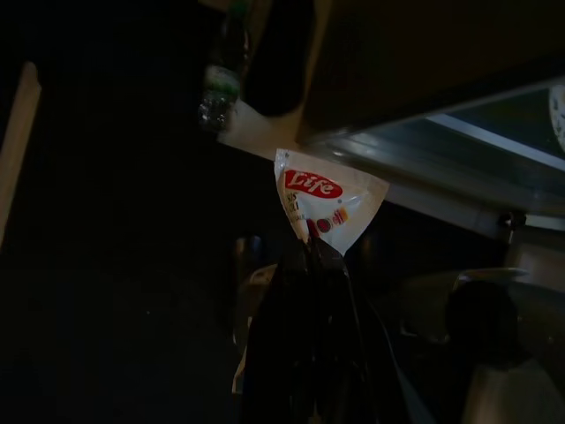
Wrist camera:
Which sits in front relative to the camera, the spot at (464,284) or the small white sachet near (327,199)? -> The small white sachet near (327,199) is in front.
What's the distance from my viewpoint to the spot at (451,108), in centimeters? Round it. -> Depth: 25 centimeters.
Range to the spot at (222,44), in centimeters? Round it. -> Around 53 centimeters.
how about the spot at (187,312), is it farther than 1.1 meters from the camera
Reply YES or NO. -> NO
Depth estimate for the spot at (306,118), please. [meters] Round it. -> It's 0.60 meters away.
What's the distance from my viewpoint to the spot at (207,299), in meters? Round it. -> It's 0.58 meters away.
